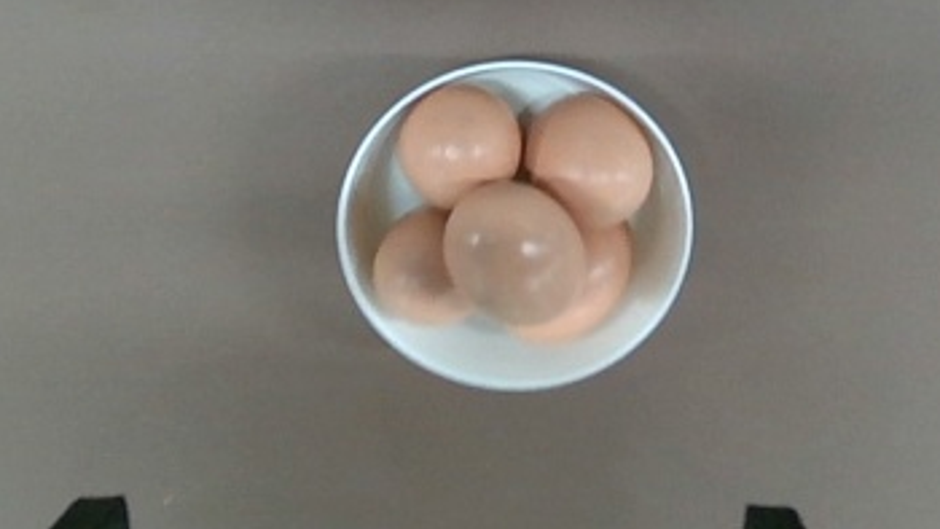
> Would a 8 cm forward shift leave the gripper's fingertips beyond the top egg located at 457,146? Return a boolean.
False
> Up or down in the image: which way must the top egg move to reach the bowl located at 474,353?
Down
